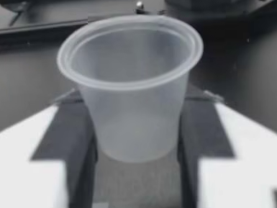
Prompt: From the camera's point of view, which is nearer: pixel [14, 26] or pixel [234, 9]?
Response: Pixel [234, 9]

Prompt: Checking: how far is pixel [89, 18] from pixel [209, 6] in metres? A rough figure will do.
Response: 0.18 metres

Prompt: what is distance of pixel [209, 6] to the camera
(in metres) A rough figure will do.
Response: 0.58 metres

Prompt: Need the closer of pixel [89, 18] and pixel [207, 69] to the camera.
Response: Pixel [207, 69]

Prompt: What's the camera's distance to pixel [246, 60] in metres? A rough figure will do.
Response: 0.51 metres

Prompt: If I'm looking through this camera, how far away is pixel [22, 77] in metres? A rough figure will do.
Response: 0.57 metres

